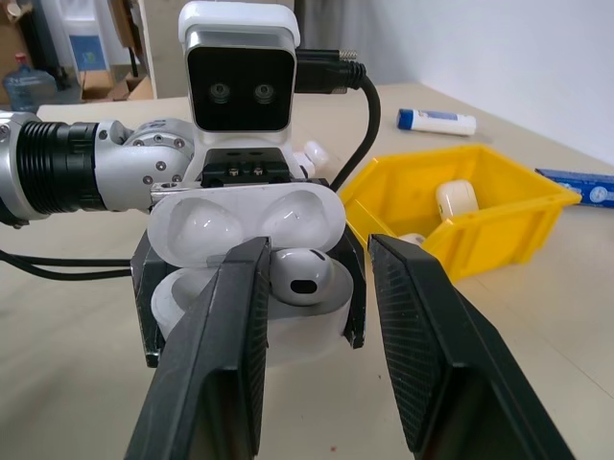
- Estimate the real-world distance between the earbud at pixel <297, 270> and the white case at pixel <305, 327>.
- The segment joining the earbud at pixel <297, 270> and the white case at pixel <305, 327> has a length of 0.7 inches.
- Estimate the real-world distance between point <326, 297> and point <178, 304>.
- The segment joining point <326, 297> and point <178, 304> has a length of 1.6 inches.
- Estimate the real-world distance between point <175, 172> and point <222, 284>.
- The segment joining point <175, 172> and point <222, 284> has a length of 6.6 inches.
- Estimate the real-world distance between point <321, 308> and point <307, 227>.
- The segment joining point <321, 308> and point <307, 227> has a length of 0.9 inches.
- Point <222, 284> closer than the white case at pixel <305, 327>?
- yep
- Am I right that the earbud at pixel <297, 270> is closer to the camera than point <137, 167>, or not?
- yep
